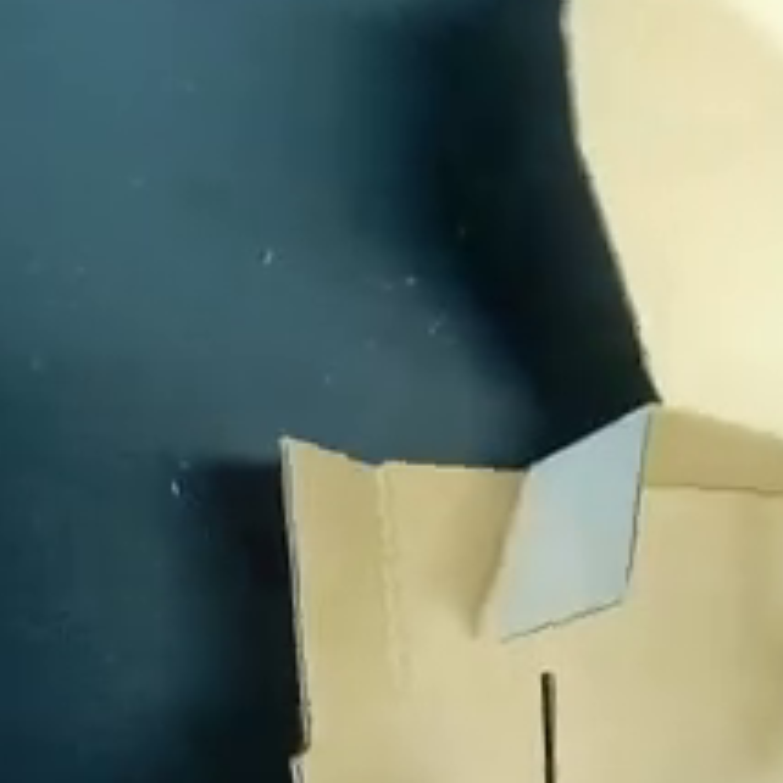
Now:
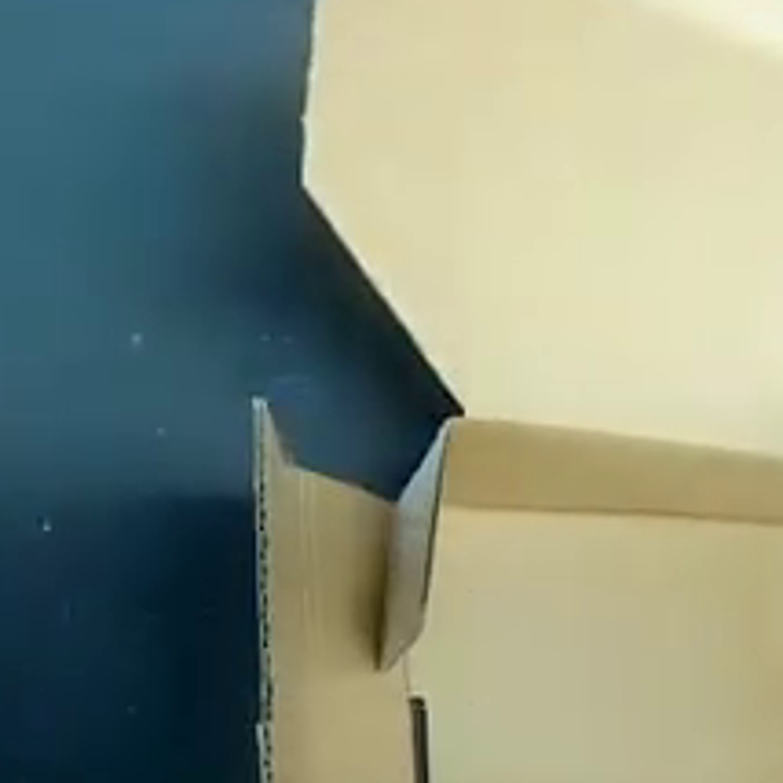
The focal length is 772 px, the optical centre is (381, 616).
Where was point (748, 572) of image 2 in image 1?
[750, 537]
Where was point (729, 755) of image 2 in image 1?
[741, 702]
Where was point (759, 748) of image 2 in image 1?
[758, 694]
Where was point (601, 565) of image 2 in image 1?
[659, 532]
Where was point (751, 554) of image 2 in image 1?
[752, 521]
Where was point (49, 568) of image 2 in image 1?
[164, 544]
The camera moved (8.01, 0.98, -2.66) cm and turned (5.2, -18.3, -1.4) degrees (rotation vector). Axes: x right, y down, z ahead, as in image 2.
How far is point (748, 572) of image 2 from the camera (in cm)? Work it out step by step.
In image 1: (750, 537)
Lens distortion: too large to triangulate
Depth: about 21.0 cm
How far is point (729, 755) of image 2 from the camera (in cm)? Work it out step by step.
In image 1: (741, 702)
Lens distortion: too large to triangulate
Depth: about 20.4 cm
